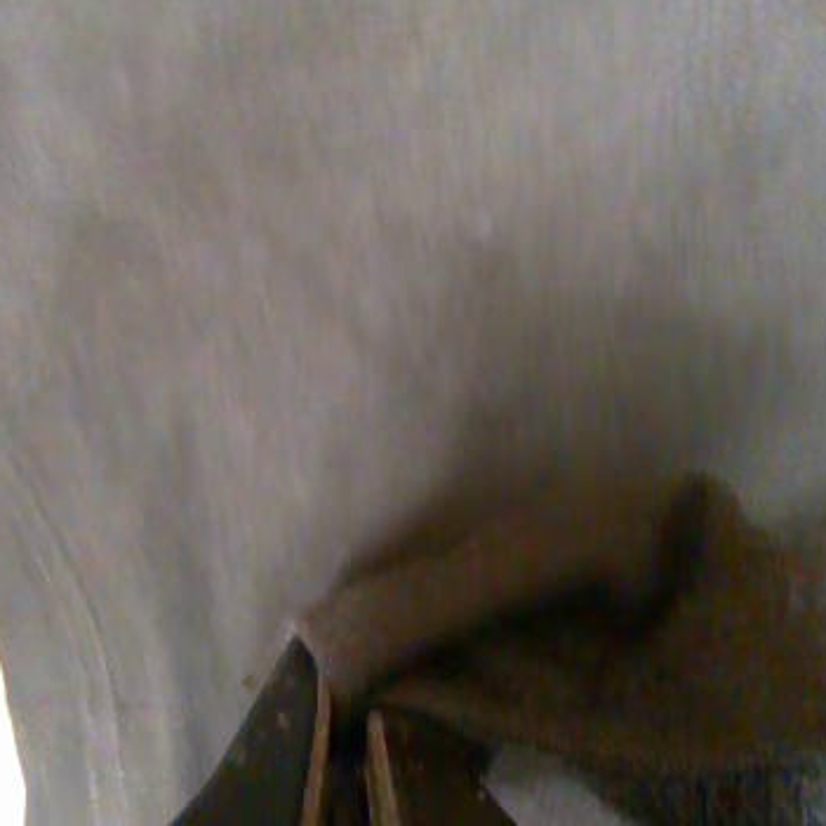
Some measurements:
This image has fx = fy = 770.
Aiming the tool tip at the grey garment located at (380,248) without moving forward requires 5 millimeters right and 38 millimeters up.
